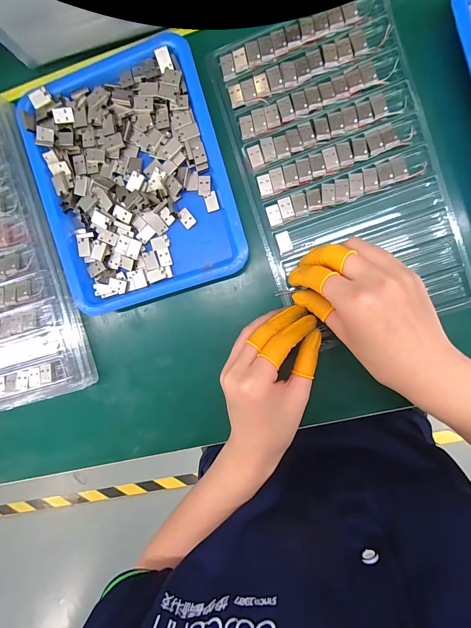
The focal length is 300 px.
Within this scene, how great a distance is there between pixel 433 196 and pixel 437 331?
13.0 cm

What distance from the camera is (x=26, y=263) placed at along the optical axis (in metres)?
0.292

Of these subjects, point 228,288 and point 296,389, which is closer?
point 296,389

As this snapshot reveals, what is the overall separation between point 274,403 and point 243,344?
0.054 meters

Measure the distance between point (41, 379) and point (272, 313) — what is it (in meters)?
0.236

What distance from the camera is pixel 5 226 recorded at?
287 millimetres

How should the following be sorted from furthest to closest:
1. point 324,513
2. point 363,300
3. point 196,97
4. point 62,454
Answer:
point 62,454 > point 196,97 > point 324,513 > point 363,300

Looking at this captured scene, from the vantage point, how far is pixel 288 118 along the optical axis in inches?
10.55

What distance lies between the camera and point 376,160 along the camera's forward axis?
264 mm

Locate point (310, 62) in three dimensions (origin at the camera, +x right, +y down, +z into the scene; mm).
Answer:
(66, -221, 262)

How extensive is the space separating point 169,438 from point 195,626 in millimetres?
152

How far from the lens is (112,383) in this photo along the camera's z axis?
315 mm

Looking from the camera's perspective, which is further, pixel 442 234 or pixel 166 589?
pixel 442 234

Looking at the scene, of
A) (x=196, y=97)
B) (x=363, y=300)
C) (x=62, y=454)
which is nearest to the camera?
(x=363, y=300)

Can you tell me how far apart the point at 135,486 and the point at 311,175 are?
127.8 cm

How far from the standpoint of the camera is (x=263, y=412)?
0.750ft

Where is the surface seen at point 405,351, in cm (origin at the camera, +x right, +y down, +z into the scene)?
(11.3, 2.5, 19.9)

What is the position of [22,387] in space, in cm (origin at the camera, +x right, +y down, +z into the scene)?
(-21.1, 7.3, 29.6)

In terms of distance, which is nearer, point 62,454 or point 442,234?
point 442,234

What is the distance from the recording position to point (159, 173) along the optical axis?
0.901ft

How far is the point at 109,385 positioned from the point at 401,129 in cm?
37.0

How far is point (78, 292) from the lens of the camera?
11.27 inches

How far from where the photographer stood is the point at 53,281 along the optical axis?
295 millimetres
